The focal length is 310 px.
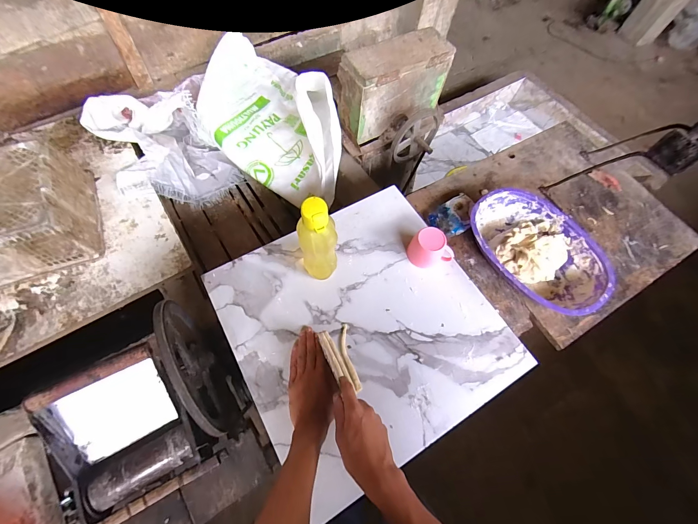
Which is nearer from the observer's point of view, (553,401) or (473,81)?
(553,401)

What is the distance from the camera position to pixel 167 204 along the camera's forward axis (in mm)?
1160

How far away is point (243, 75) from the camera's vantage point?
45.39 inches

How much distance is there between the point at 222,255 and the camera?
1083 millimetres

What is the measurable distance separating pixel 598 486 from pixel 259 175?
2005mm

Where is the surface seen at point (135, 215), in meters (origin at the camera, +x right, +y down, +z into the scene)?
(-0.645, -0.139, 0.932)

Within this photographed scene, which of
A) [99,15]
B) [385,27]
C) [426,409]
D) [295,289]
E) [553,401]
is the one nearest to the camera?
[426,409]

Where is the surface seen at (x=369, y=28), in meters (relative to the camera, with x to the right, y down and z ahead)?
(0.106, -1.223, 1.617)

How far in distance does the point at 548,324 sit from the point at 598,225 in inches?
12.92

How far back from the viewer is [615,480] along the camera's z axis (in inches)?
56.78

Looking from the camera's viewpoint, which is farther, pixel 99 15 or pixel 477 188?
pixel 99 15

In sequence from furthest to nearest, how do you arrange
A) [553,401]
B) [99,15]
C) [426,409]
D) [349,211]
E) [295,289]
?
[553,401], [99,15], [349,211], [295,289], [426,409]

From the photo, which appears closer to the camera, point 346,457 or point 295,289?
point 346,457

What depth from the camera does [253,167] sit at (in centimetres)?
105.9

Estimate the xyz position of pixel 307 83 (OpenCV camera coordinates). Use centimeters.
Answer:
(-12.5, -53.8, 93.1)

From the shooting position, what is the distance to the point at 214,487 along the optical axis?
66.7 centimetres

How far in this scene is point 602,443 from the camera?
150.2cm

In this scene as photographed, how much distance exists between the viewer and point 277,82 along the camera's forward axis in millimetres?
1206

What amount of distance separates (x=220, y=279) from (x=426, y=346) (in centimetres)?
44.1

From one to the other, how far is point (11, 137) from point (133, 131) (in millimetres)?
465

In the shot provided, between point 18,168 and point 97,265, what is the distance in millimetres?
311

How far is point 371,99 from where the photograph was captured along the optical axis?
0.920m

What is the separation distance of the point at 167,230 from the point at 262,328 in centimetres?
53.8
